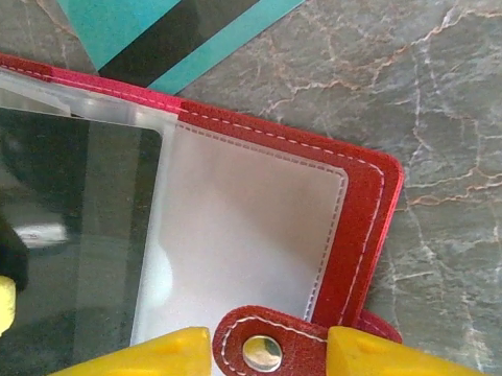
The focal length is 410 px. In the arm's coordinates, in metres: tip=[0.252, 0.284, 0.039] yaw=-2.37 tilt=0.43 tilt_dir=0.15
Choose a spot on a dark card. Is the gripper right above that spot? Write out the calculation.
Dark card: pixel (46, 249)
Where the gripper would land: (273, 341)
Gap right in the image ≈ -0.065 m
Gap up in the image ≈ 0.016 m
Image right, in the arm's axes = (cos(yaw), sin(yaw)) = (cos(-2.37), sin(-2.37)) = (-0.717, -0.697)
Image up, in the arm's axes = (-sin(yaw), cos(yaw)) = (0.697, -0.717)
Move = gap right × image right + gap up × image up = -0.065 × (-0.717, -0.697) + 0.016 × (0.697, -0.717) = (0.058, 0.034) m
New position = tip + move = (0.252, 0.284) + (0.058, 0.034) = (0.310, 0.318) m
Length of the move = √(0.058² + 0.034²) = 0.067 m
Lined up (within 0.02 m)? 0.067 ≥ 0.02, so no
